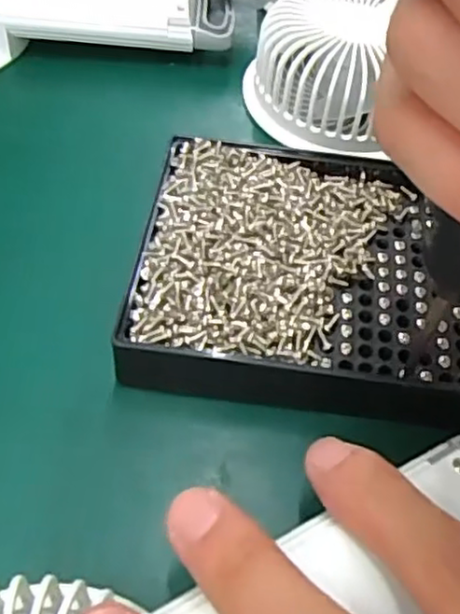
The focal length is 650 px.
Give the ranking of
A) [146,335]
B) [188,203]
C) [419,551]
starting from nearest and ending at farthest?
[419,551], [146,335], [188,203]

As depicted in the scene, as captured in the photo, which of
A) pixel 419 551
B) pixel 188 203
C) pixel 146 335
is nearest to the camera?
pixel 419 551

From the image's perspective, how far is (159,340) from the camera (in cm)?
19.6

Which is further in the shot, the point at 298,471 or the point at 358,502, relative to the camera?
the point at 298,471

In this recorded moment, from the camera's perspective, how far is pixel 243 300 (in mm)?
204

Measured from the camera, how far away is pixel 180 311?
20.0 cm

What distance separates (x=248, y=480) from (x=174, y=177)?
0.329 feet

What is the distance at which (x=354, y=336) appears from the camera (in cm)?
20.6

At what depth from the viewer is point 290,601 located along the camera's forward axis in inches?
5.50

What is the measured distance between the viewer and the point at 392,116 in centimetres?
12.3

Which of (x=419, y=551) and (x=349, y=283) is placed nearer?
(x=419, y=551)

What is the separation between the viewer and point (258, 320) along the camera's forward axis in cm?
20.2

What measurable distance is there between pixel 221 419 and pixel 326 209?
3.11 inches

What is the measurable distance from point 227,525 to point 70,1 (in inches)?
8.93

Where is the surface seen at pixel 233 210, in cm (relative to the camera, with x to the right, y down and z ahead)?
(0.1, -3.3, 21.9)

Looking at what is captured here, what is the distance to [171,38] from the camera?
0.914ft

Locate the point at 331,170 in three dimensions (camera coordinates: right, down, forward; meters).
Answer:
(0.038, -0.052, 0.238)

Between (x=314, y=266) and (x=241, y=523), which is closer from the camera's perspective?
(x=241, y=523)

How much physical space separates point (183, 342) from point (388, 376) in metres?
0.06

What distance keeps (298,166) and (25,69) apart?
14.1 centimetres

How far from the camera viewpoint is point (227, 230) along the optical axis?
21.5 cm

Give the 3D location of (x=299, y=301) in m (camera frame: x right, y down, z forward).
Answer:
(0.022, -0.003, 0.207)

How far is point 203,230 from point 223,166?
0.100ft
